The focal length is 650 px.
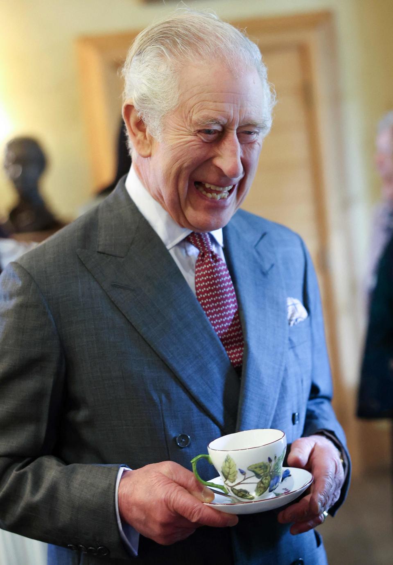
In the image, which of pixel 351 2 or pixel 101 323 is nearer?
pixel 101 323

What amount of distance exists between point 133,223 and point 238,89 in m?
0.34

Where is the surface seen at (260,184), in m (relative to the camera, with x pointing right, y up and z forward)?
(0.43, 0.65, 4.36)

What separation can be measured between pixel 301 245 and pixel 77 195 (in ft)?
9.29

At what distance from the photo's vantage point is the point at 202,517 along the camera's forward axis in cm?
106

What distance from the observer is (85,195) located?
422cm

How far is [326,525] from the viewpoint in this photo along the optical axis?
3660 millimetres

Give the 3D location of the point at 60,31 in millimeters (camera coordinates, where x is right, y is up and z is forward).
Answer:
(-854, 1578, 4121)

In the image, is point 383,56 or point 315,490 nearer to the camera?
point 315,490

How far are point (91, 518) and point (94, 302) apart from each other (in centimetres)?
39

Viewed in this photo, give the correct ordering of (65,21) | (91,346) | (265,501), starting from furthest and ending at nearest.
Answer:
(65,21) → (91,346) → (265,501)

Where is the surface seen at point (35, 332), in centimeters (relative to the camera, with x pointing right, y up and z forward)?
(-30, -9, 121)

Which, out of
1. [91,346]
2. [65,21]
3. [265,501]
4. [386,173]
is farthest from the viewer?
[65,21]

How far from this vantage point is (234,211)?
1.34 m

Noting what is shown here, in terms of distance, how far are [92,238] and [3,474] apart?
49 cm

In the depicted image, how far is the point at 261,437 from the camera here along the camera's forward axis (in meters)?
1.17

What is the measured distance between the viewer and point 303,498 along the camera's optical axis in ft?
4.00

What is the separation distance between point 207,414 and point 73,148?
3235mm

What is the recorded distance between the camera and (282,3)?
4.22 m

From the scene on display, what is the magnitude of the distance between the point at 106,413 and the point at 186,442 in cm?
16

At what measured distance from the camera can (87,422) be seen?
1.26 m

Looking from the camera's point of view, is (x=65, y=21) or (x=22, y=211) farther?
(x=65, y=21)

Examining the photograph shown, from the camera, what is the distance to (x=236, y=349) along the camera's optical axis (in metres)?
1.36
